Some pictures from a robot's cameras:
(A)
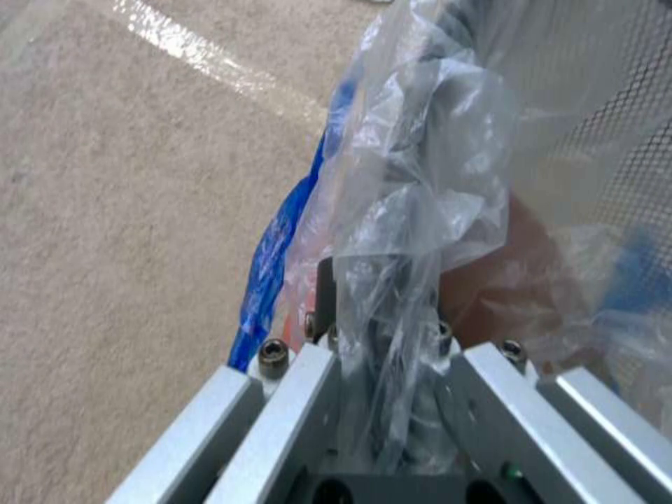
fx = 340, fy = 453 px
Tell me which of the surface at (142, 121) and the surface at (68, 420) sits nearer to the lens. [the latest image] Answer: The surface at (68, 420).
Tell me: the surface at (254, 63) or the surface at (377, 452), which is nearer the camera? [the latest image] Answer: The surface at (377, 452).
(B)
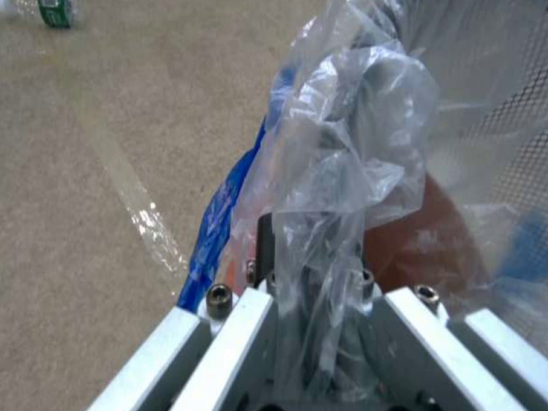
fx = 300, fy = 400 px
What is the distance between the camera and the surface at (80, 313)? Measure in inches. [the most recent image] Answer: Approx. 16.1 inches.
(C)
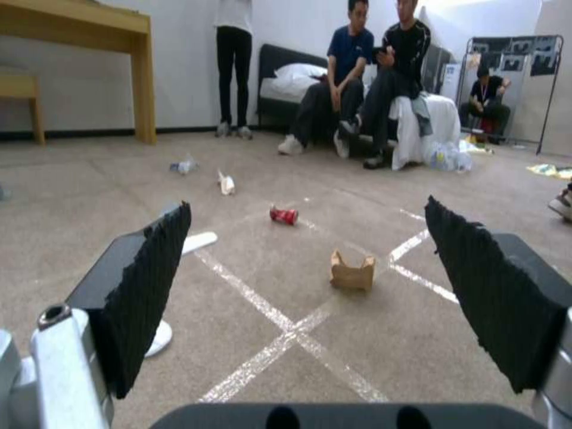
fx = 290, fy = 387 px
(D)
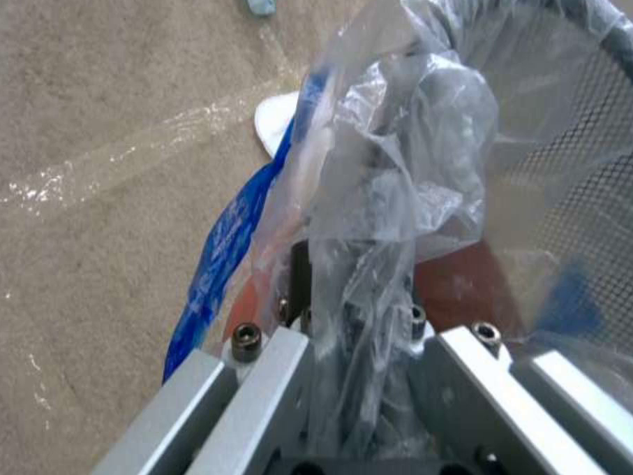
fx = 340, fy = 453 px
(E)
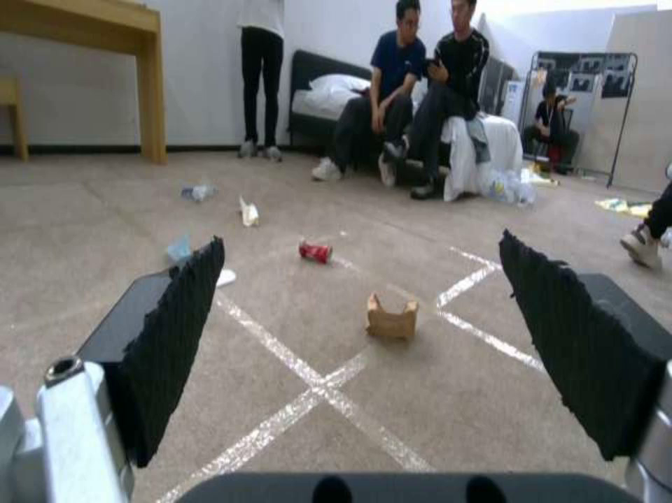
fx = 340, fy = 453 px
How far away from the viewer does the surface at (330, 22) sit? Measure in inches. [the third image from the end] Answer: Approx. 177.1 inches.
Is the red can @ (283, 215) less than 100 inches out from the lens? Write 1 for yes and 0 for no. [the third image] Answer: 1
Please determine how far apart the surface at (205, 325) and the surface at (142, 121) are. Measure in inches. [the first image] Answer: Approx. 9.0 inches.
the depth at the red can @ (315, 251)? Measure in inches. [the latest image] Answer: Approx. 53.8 inches.
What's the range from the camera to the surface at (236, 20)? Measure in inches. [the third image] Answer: Approx. 116.0 inches.
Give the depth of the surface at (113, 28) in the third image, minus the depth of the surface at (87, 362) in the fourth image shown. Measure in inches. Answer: 75.6 inches.
